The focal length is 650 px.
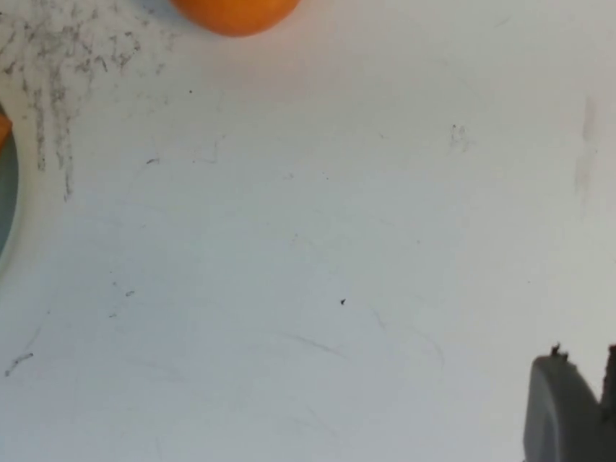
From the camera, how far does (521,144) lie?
344 mm

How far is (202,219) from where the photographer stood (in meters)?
0.347

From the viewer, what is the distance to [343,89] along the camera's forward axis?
1.177 feet

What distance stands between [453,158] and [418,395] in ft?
0.408

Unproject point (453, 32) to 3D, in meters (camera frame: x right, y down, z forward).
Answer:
(0.080, -0.110, 0.362)

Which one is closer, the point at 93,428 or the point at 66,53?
the point at 93,428

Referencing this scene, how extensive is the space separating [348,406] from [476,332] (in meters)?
0.074

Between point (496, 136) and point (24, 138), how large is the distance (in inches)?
10.02

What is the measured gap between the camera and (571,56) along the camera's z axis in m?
0.354

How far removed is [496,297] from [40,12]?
298 mm

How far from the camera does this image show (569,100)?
34.8 cm

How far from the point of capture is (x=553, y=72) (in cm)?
35.3

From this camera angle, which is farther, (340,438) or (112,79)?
(112,79)

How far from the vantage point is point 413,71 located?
35.8cm

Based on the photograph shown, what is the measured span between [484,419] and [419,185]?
0.122 metres

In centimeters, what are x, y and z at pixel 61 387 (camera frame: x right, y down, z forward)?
(-12.3, 7.8, 33.2)

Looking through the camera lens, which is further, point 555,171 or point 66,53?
point 66,53

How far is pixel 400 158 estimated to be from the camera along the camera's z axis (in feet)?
1.138

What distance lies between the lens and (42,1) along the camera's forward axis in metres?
0.384

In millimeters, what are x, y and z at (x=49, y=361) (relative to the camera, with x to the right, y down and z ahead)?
(-130, 66, 335)

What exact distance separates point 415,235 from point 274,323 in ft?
0.281
